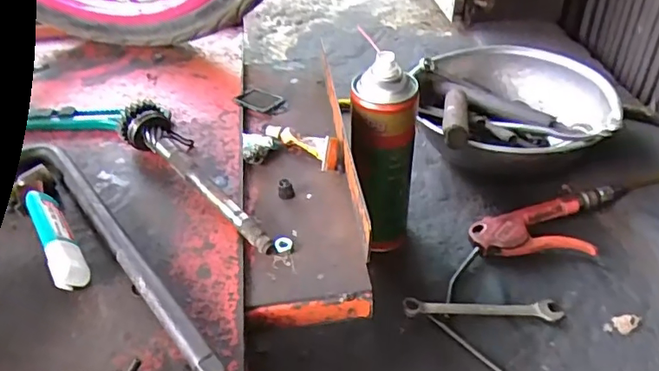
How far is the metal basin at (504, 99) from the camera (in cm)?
72.6
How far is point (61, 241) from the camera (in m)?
0.386
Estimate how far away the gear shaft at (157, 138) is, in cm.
44.2
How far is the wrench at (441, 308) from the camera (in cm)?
54.4
